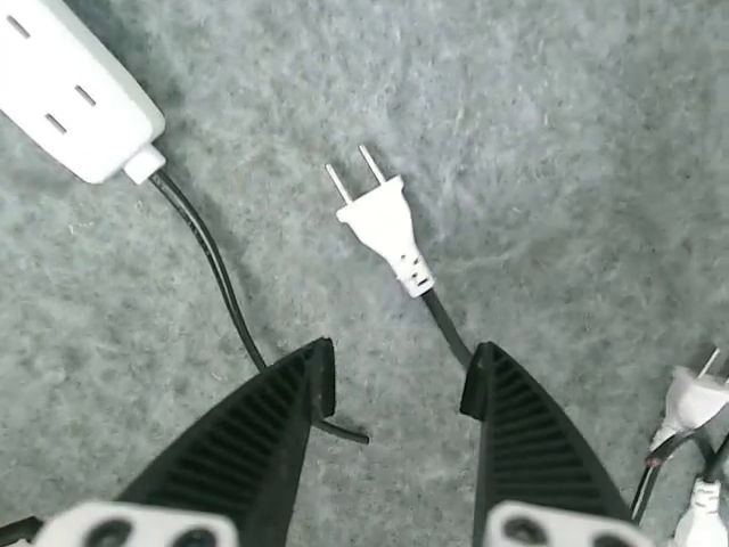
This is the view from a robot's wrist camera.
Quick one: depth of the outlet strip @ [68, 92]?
143 millimetres.

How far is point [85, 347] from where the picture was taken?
185 millimetres.

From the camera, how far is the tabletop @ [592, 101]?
178 millimetres.

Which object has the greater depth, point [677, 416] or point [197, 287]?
Point [677, 416].

